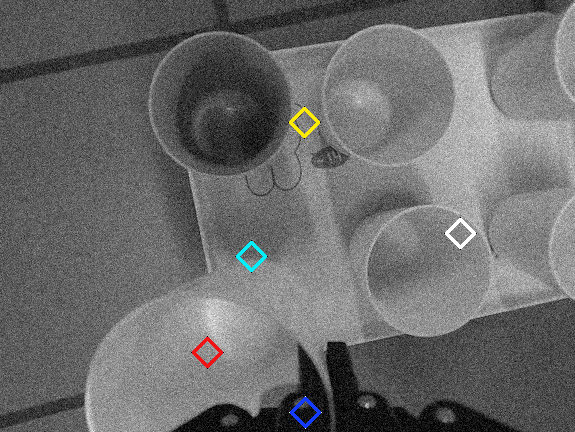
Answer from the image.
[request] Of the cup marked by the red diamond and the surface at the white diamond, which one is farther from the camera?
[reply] The surface at the white diamond.
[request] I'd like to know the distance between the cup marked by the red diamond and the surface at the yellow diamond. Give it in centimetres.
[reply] 17.5cm.
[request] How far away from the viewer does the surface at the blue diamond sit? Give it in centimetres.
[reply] 10.9cm.
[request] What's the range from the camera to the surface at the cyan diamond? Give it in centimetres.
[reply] 30.9cm.
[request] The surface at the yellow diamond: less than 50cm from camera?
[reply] Yes.
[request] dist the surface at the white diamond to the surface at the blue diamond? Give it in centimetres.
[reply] 18.1cm.
